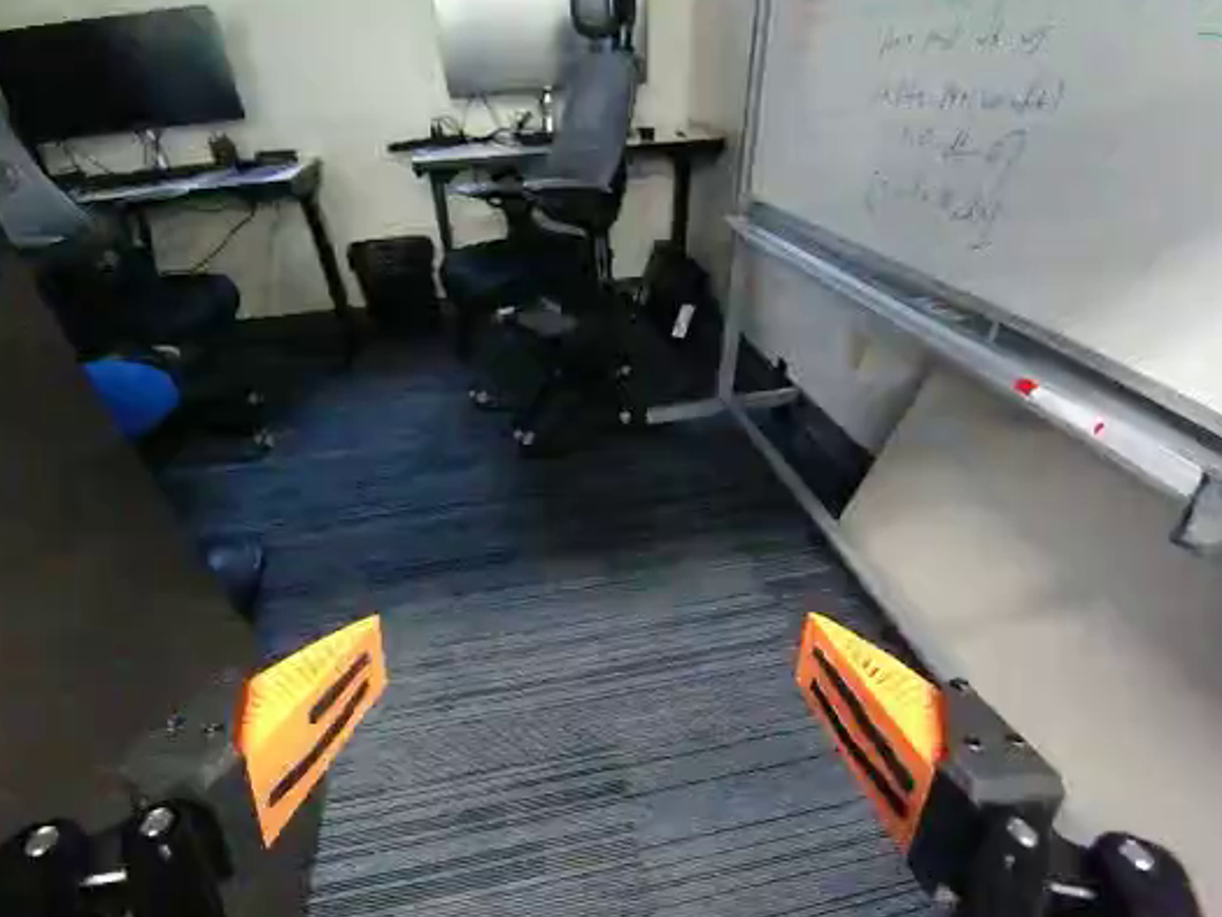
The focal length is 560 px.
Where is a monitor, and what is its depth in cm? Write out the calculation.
Position in the image: (131, 73)
Edges: (1, 88), (225, 62)
Apparent size = sqrt((225 - 1)^2 + (88 - 62)^2) = 226 px
Real size ≈ 81.4 cm
Distance = focal length * real size / apparent size = 560 * 81.4 / 226 = 201.7 cm
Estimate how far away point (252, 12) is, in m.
2.049
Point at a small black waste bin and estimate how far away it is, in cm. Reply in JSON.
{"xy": [396, 266], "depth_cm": 251.7}
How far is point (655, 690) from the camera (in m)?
1.148
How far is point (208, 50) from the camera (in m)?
2.004
